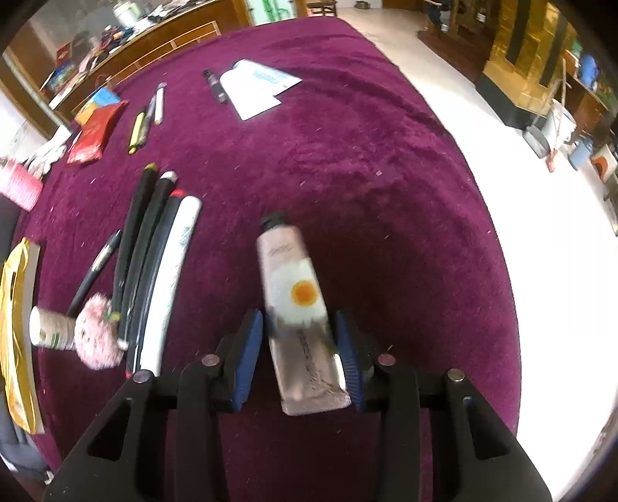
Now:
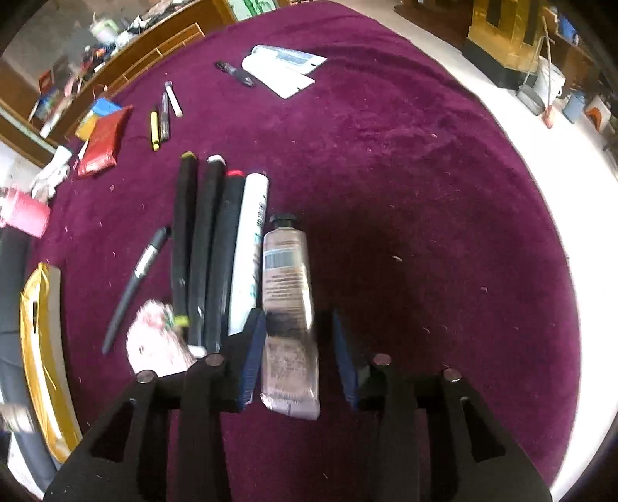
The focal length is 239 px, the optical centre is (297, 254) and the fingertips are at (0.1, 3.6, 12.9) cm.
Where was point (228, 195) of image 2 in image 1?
[165, 214]
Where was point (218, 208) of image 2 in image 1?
[157, 224]
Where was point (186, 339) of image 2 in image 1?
[117, 331]
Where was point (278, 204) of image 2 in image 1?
[205, 229]
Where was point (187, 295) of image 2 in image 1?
[123, 295]
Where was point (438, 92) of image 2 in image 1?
[400, 126]
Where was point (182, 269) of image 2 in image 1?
[123, 273]
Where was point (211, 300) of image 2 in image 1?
[137, 303]
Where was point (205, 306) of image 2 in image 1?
[133, 307]
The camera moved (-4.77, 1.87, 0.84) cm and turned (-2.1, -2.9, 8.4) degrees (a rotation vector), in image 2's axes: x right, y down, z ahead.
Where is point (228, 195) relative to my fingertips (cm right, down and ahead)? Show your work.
In image 1: (165, 214)
Lens distortion: too large to triangulate
Depth ≈ 15.5 cm
Right of the camera ≈ -4.7 cm
Down from the camera ≈ -4.0 cm
From the fingertips = (right, down, depth) - fingertips = (-4.7, -4.0, 15.5) - (0.1, 3.6, 12.9) = (-4.8, -7.6, 2.6) cm
Between the fingers? no
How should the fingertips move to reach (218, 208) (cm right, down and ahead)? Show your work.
In image 1: (157, 224)
Lens distortion: too large to triangulate
Depth ≈ 15.8 cm
Right of the camera ≈ -5.5 cm
Down from the camera ≈ -3.2 cm
From the fingertips = (right, down, depth) - fingertips = (-5.5, -3.2, 15.8) - (0.1, 3.6, 12.9) = (-5.6, -6.8, 2.9) cm
Between the fingers? no
